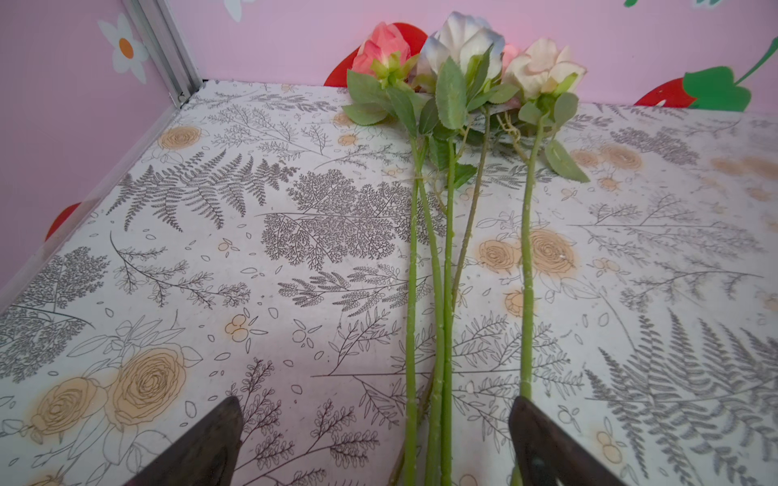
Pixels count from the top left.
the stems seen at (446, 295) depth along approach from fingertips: 8.9 centimetres
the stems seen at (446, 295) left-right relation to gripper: right
